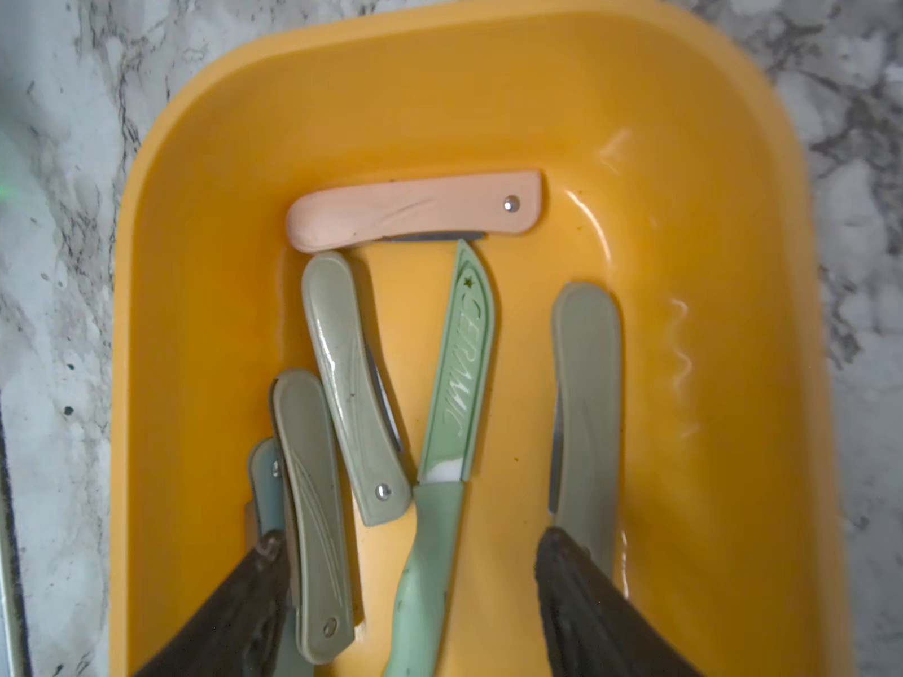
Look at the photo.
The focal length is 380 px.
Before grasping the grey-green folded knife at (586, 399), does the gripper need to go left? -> No
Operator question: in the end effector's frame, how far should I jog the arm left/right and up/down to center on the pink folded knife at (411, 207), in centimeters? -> Right 0.2 centimeters, up 6.5 centimeters
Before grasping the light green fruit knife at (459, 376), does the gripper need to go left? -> No
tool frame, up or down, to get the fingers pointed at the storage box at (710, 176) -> Up
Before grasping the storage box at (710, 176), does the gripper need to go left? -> No
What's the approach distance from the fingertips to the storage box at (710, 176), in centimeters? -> About 4.1 centimeters
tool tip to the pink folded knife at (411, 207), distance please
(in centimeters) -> About 10.7 centimeters
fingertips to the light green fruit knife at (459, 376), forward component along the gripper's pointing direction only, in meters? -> About 0.057 meters
